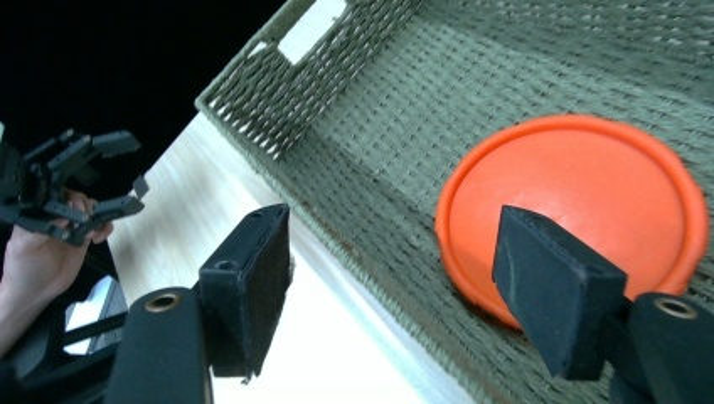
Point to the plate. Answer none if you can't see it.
(581, 202)
